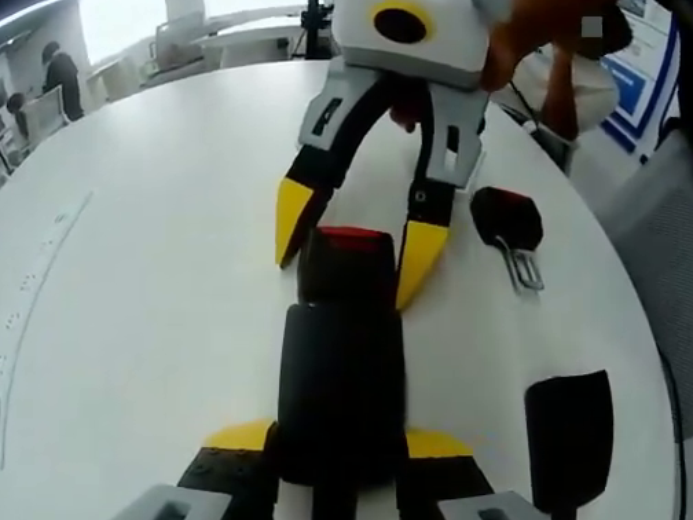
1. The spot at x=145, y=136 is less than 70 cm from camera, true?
Yep.
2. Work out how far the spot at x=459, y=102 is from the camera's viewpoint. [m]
About 0.137 m.
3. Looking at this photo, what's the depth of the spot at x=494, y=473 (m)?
About 0.107 m.
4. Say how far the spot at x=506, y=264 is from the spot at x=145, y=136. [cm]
About 44.4 cm.
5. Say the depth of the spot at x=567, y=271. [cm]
About 19.6 cm.
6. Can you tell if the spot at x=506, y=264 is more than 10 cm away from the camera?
Yep.
